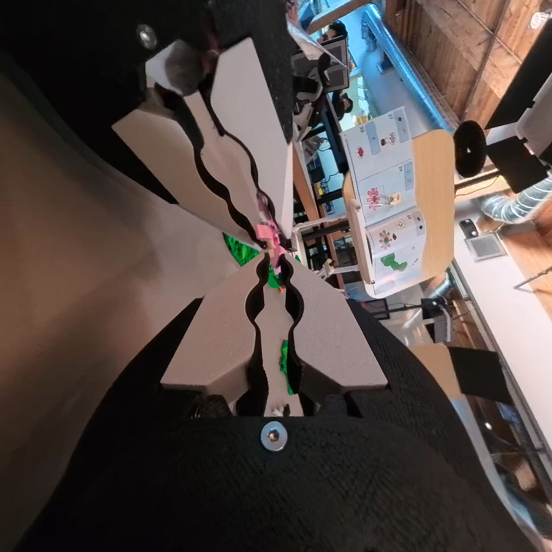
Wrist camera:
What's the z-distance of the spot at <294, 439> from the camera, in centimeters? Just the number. 5.0
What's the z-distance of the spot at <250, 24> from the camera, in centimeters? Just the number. 8.3
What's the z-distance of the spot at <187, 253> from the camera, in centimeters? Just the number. 18.1
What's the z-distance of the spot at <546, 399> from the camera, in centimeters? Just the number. 274.8
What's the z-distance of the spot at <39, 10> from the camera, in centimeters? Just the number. 7.1
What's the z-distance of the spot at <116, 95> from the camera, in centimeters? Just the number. 8.9
